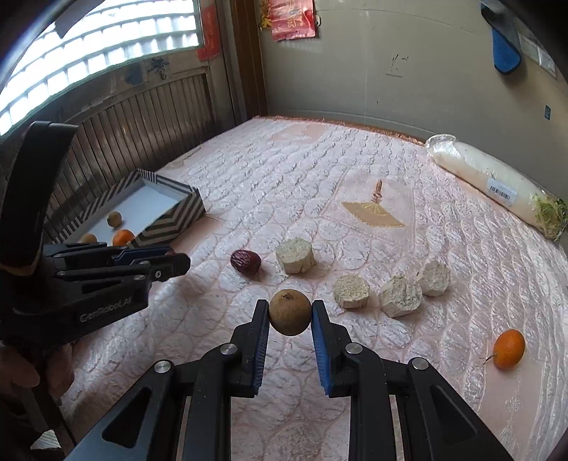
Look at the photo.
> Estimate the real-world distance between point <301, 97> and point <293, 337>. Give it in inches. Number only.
30.7
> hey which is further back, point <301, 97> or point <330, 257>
point <301, 97>
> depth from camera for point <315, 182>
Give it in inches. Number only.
11.1
